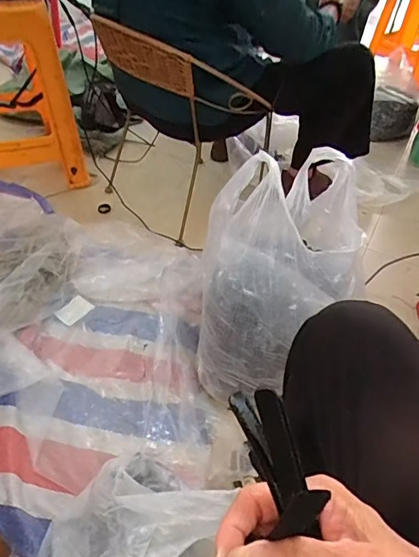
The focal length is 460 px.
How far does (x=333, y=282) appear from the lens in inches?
28.71

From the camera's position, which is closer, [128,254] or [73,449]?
[73,449]

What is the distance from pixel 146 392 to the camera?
0.87 m

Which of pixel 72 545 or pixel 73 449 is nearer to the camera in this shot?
pixel 72 545

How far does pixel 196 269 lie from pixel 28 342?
14.84 inches

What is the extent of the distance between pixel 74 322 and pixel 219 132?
1.805 feet

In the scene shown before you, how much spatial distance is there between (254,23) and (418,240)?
2.447 feet

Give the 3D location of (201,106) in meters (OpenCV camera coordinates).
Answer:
(-0.019, -0.382, 1.024)

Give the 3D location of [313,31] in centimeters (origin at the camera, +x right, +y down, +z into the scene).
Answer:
(23.4, -55.6, 104.2)

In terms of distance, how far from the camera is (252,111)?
40.88 inches

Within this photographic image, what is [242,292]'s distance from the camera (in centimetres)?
74.9

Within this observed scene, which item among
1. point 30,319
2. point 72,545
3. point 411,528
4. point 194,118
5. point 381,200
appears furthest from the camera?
point 381,200

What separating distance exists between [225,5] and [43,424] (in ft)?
2.83

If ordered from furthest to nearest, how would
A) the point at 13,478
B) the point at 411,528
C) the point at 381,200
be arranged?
the point at 381,200 > the point at 13,478 > the point at 411,528

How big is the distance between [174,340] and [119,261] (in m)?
0.28

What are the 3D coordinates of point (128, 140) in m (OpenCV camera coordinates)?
(-0.263, -0.449, 1.510)

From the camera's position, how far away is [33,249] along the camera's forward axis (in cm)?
106.6

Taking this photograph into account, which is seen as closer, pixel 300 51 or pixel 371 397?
pixel 371 397

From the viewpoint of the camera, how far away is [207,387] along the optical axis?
0.87 metres

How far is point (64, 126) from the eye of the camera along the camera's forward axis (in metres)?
1.29

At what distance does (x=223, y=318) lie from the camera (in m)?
0.79

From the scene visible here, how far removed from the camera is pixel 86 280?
1052 mm

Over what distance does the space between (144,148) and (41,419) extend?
992mm
